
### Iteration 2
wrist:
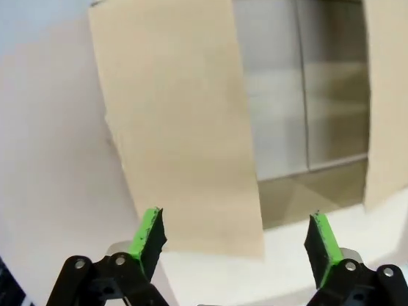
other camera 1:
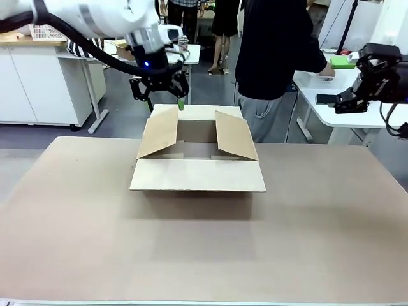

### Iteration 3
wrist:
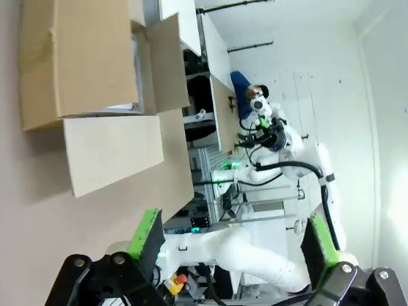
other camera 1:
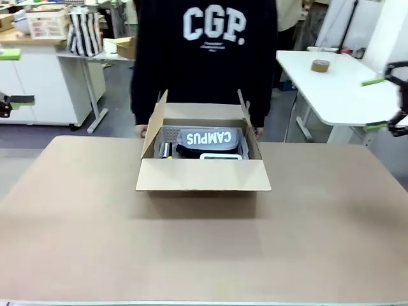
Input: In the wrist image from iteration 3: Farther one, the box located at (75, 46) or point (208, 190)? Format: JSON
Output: {"value": "point (208, 190)"}
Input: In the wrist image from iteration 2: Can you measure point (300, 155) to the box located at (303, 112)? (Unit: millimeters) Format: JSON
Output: {"value_mm": 62}
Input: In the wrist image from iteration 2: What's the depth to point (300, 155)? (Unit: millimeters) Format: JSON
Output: {"value_mm": 359}
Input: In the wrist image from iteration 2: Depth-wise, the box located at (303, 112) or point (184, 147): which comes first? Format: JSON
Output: {"value": "point (184, 147)"}
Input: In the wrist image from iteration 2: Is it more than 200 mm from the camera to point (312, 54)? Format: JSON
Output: {"value": true}
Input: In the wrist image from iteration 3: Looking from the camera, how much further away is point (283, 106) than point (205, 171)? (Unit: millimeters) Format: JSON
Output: {"value_mm": 1427}
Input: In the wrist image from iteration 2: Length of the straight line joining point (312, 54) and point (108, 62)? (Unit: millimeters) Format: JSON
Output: {"value_mm": 252}
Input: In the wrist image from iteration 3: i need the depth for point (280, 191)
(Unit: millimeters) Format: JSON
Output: {"value_mm": 3078}
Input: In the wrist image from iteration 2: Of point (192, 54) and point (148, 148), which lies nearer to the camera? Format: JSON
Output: {"value": "point (192, 54)"}
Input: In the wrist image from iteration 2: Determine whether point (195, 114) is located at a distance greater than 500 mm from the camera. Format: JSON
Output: {"value": false}
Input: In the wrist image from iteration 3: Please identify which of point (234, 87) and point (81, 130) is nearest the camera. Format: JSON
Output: {"value": "point (81, 130)"}
